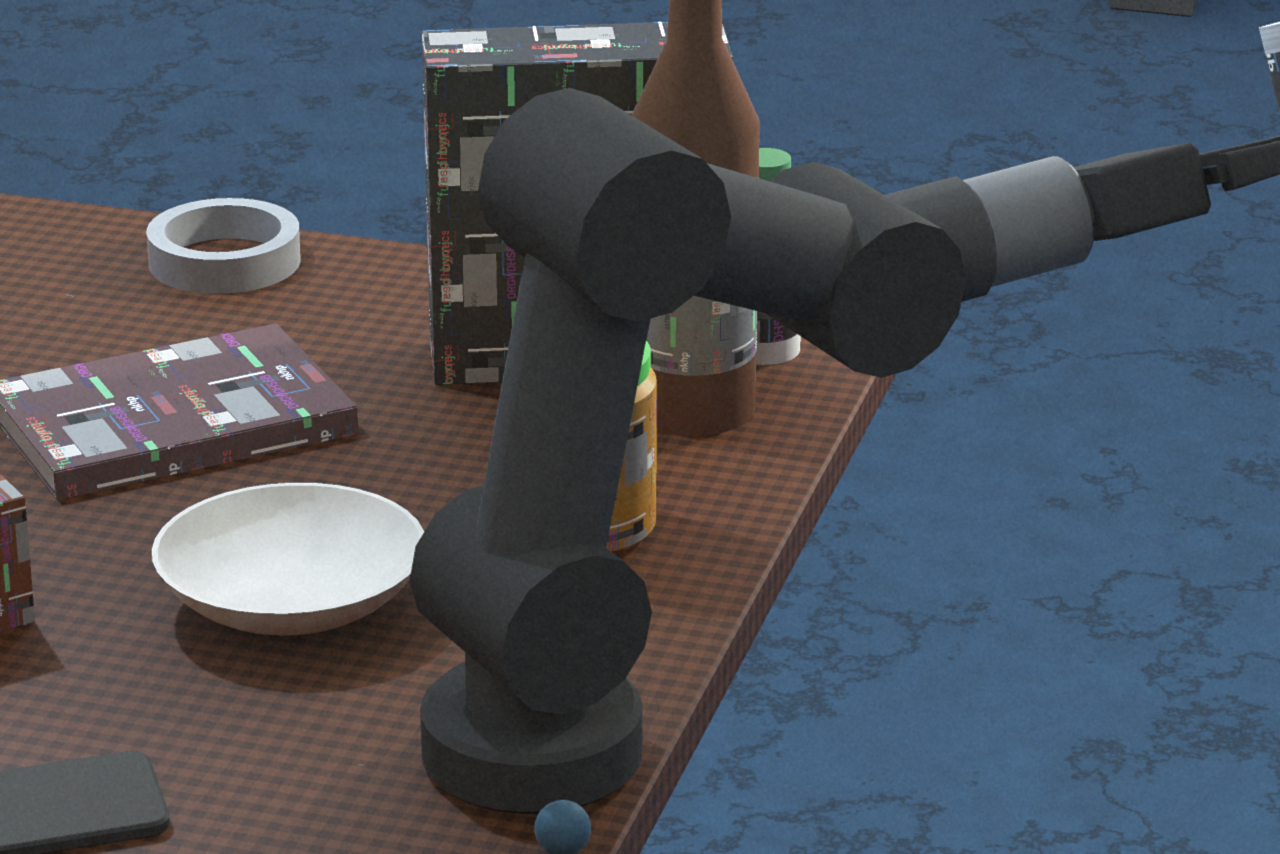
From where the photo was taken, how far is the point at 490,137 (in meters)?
2.276

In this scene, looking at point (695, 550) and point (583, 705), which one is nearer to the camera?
point (583, 705)

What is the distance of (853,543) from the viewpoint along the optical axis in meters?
4.044

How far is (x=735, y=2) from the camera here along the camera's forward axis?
5491 millimetres

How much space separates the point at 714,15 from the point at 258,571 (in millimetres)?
411

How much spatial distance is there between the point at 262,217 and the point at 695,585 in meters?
0.542

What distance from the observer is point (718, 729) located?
3.708m

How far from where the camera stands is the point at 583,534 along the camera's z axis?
1877 millimetres

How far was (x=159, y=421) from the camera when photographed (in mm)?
2261

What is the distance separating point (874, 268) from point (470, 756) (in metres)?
0.323

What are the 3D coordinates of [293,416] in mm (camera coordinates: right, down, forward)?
(-205, -6, 2267)

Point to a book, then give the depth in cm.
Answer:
(171,410), 227.4 cm

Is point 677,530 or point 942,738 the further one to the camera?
point 942,738

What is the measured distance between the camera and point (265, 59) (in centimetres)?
529.3

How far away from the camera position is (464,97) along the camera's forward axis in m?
2.263

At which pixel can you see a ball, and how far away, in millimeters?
(562, 828), 1862 millimeters

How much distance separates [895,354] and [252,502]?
392mm

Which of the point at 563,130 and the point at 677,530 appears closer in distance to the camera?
the point at 563,130

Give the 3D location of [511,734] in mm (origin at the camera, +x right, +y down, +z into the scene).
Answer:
(-64, 153, 1914)
